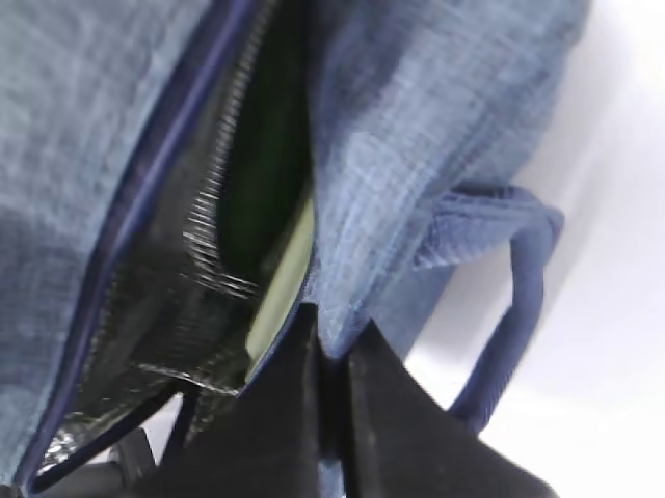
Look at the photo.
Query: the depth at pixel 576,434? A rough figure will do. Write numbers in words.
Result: Twenty-one centimetres.
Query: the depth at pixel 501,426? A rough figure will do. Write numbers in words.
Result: Twenty-four centimetres.
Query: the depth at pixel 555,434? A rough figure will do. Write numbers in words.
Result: Twenty-two centimetres.
